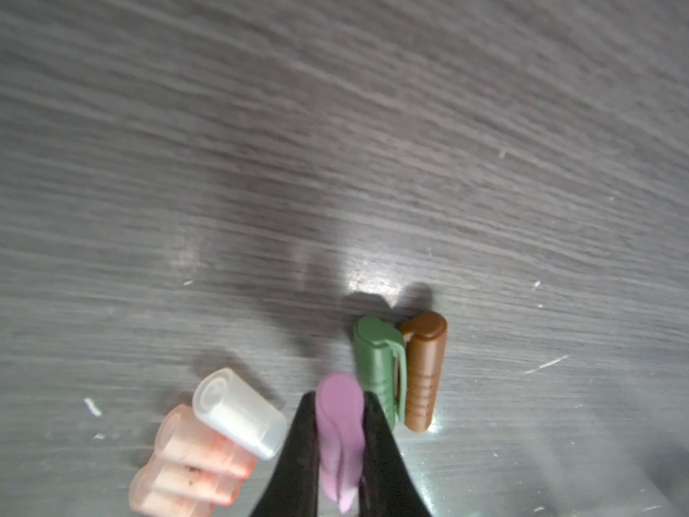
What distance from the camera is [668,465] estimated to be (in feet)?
0.95

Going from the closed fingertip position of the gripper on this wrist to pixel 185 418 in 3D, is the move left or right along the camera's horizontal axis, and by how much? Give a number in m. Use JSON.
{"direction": "left", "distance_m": 0.053}

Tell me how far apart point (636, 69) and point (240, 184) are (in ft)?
0.33

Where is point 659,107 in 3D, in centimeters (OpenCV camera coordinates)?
(8.6, -3.9, 8.0)

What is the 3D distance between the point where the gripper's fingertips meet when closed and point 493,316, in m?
0.07

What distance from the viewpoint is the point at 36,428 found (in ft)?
0.32

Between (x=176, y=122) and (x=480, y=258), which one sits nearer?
(x=176, y=122)

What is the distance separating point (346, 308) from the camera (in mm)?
97

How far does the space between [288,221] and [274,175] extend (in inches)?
0.48

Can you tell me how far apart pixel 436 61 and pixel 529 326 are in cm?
10.6

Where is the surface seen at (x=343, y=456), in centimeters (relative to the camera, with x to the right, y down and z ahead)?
(0.0, 4.9, 7.8)

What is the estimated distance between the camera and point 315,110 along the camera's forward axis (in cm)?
6.3

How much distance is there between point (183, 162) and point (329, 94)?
0.117 feet

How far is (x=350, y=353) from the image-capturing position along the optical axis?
109mm

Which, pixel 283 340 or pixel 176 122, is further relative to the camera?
pixel 283 340

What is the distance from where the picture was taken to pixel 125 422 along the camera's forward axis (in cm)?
10.6

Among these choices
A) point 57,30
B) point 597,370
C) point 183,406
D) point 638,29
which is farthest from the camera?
point 597,370

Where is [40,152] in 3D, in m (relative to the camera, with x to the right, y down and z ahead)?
(-0.063, -0.020, 0.056)

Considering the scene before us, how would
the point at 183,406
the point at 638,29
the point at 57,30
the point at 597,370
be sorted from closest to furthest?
the point at 57,30 → the point at 638,29 → the point at 183,406 → the point at 597,370

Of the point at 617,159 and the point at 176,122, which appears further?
the point at 617,159

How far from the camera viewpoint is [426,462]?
17.8cm

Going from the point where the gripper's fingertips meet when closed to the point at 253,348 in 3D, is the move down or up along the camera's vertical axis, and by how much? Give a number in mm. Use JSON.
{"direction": "up", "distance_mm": 19}

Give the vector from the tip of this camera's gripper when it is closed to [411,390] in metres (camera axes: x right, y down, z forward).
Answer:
(0.029, -0.001, 0.014)

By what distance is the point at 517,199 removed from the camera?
87 millimetres

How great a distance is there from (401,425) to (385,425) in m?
0.08

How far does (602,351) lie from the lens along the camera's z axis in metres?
0.15

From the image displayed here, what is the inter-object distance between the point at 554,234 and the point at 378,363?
0.07 meters
